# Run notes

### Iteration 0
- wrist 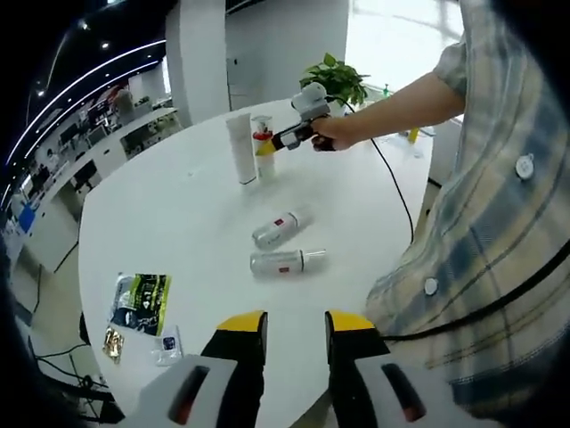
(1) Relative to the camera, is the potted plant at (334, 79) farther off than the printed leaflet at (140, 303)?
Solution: Yes.
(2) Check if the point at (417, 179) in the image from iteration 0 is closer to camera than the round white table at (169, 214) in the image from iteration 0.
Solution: No.
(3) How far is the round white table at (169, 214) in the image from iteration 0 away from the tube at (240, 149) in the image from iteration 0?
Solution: 238 mm.

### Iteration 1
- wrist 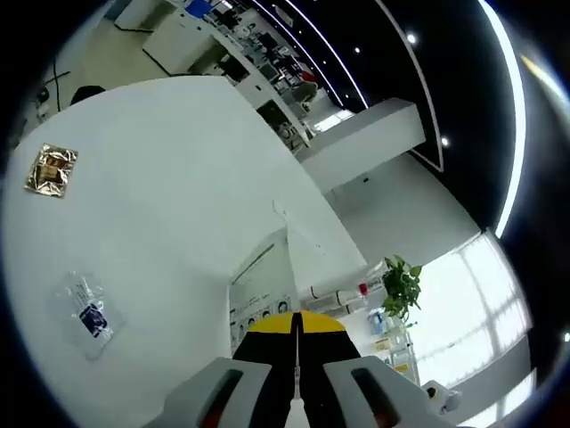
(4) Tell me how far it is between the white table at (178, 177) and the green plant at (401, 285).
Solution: 1073 mm.
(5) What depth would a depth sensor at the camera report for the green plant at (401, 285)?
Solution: 877 mm.
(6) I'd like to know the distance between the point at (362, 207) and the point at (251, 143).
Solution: 2949 mm.

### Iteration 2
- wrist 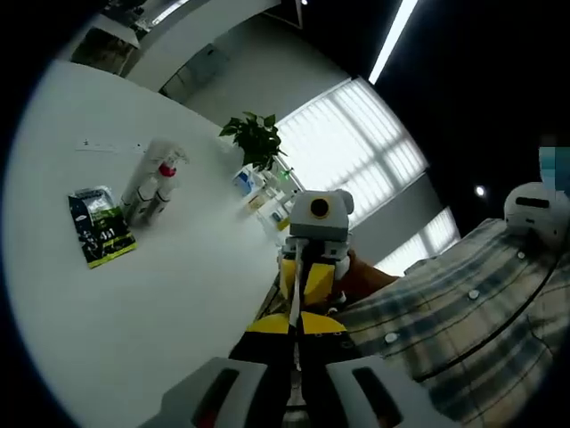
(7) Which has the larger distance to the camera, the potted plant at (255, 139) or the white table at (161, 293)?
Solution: The potted plant.
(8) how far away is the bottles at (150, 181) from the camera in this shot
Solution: 243 mm.
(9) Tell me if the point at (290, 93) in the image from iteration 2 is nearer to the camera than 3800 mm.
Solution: Yes.
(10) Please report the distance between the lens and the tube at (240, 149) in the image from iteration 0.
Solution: 348 mm.
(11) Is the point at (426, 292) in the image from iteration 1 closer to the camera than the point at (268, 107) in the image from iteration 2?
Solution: Yes.
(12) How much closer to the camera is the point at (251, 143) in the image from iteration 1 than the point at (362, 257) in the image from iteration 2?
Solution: 1979 mm.
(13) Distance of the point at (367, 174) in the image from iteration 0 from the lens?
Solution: 505 mm.
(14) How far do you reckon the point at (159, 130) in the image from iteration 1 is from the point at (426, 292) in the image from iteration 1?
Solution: 2747 mm.
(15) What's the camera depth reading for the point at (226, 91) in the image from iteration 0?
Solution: 2182 mm.
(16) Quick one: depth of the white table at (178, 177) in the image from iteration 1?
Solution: 229 mm.
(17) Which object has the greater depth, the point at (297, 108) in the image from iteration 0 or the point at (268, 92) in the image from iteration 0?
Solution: The point at (268, 92) in the image from iteration 0.
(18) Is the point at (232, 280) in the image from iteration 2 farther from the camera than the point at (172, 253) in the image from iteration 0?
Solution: Yes.
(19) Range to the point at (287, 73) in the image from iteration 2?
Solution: 2023 mm.
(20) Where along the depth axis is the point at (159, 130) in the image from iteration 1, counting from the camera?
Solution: 219 mm.
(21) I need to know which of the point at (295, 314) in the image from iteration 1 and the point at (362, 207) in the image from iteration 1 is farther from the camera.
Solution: The point at (362, 207) in the image from iteration 1.
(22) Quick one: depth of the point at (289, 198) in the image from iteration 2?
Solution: 1580 mm.
